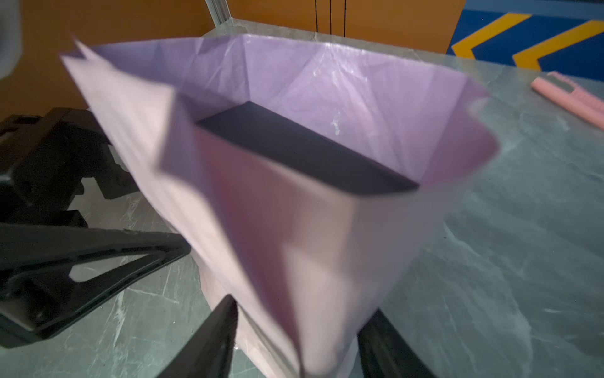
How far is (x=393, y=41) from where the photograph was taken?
0.408 meters

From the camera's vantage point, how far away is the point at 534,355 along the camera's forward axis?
148mm

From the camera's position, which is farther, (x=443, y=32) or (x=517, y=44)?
(x=443, y=32)

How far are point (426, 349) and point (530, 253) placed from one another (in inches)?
4.81

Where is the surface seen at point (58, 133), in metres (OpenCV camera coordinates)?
(-0.150, -0.029, 0.134)

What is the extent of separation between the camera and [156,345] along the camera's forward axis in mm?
190

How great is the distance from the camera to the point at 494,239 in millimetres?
192

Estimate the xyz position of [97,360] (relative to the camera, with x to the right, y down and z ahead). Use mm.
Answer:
(-179, 151, 192)

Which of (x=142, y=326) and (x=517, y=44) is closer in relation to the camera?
(x=142, y=326)

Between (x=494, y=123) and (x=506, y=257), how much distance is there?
0.538 feet

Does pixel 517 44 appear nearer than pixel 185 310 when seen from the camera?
No

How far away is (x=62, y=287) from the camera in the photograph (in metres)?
0.109

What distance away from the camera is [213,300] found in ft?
0.641

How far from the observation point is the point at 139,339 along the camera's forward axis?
19.5 cm

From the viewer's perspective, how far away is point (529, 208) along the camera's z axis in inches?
7.94

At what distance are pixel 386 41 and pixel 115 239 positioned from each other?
50.0 cm

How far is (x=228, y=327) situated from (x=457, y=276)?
193 mm

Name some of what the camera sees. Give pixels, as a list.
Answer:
- gift box (304,147)
